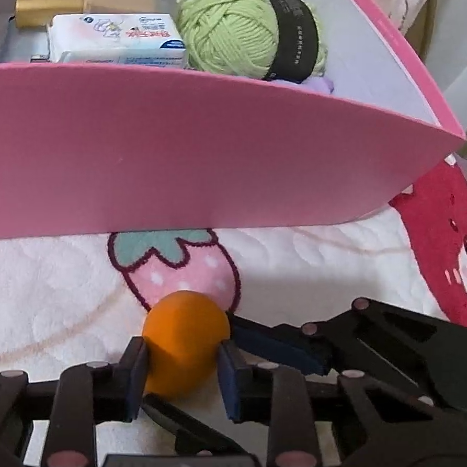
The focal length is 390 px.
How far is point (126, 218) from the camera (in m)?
0.189
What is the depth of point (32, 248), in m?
0.185
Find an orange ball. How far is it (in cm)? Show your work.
Position in the image: (185, 327)
Edge pixels: (184, 291), (189, 392)
Apparent size = √((189 - 184)² + (392 - 291)²) = 101 px
Physical size ≈ 4.3 cm
Depth = focal length · physical size / apparent size = 390 · 4.3 / 101 = 16.6 cm
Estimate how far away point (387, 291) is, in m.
0.243
